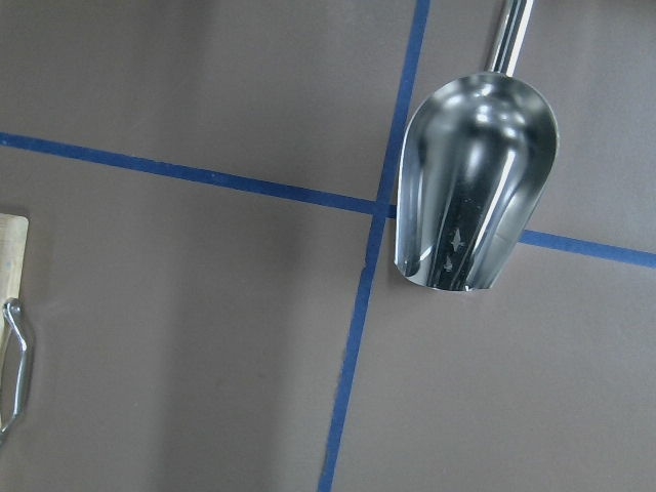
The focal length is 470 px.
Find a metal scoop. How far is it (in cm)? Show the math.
Pixel: (482, 138)
Edges: (425, 285), (525, 29)
Span in pixels = sqrt((525 - 425)^2 + (285 - 29)^2) = 275 px
Real span ≈ 19.6 cm
Depth = focal length * real span / span in pixels = 470 * 19.6 / 275 = 33.5 cm
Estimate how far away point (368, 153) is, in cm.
34.7
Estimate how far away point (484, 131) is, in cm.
30.8
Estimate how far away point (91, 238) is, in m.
0.357
